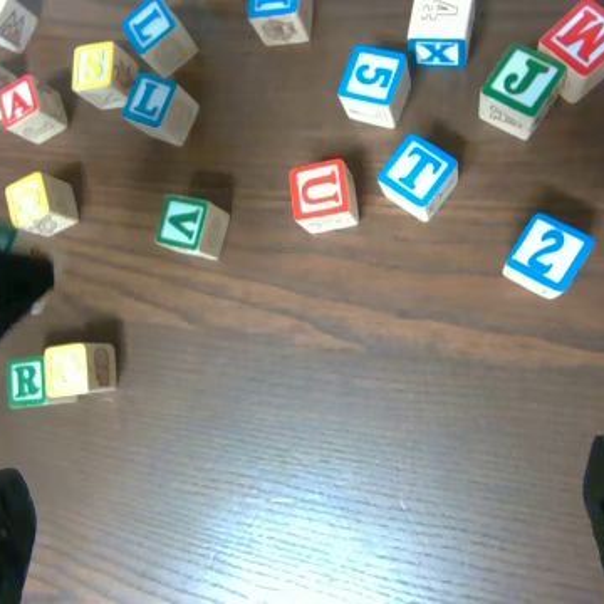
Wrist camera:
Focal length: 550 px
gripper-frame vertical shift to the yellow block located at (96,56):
Up 6.9 cm
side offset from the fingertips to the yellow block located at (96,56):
Left 12.5 cm
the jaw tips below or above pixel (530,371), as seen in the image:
Below
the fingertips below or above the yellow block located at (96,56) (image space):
Below
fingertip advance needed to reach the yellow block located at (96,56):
30.5 cm
